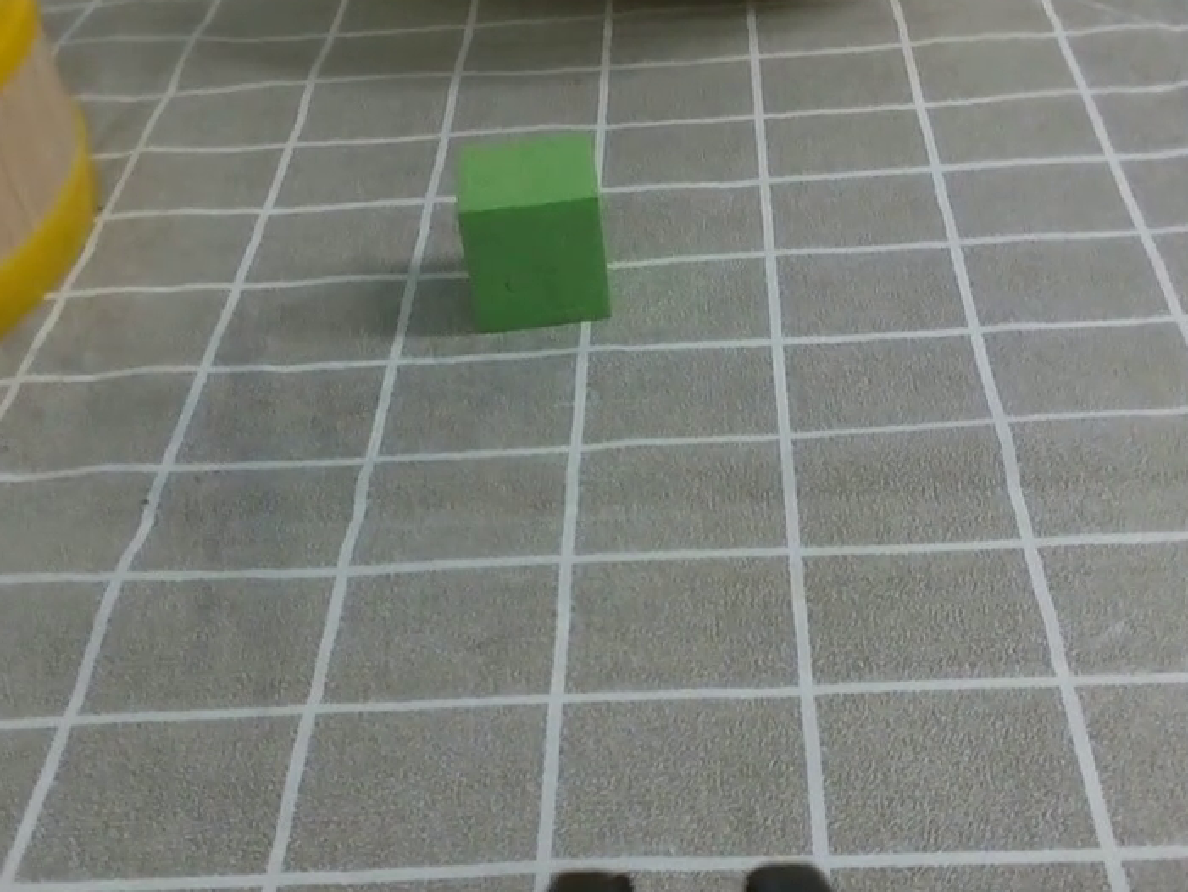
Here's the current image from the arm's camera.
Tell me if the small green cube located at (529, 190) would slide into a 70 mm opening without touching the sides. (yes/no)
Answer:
Yes.
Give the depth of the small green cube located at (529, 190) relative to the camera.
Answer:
About 0.373 m.
